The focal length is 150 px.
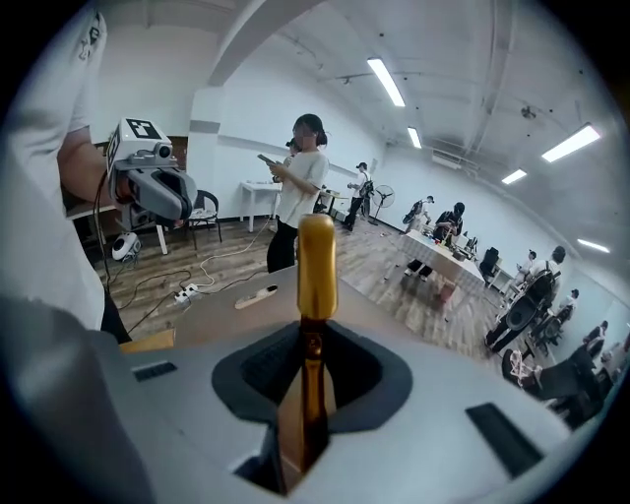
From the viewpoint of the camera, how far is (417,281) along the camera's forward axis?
2.31 metres

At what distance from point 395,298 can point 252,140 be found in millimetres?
3245

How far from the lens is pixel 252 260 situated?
1.80 m

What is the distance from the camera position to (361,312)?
22.5 centimetres

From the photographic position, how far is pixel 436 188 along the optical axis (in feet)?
12.34

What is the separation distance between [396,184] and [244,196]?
487.7 centimetres

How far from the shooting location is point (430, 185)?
3863 millimetres

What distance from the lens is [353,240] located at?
3221 mm

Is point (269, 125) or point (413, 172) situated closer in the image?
point (269, 125)

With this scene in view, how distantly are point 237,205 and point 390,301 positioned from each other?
291.2cm

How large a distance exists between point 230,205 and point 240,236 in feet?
2.32

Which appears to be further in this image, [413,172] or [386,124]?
[413,172]

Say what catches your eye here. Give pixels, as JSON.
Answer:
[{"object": "gold hanger", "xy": [316, 265]}]

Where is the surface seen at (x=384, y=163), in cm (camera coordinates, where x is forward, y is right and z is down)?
(475.6, 256.9, -316.6)

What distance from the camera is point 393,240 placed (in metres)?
3.96

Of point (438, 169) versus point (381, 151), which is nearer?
point (438, 169)

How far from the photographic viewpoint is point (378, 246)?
10.732 ft

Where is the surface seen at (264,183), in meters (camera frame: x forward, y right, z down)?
(2.505, -0.923, -1.203)
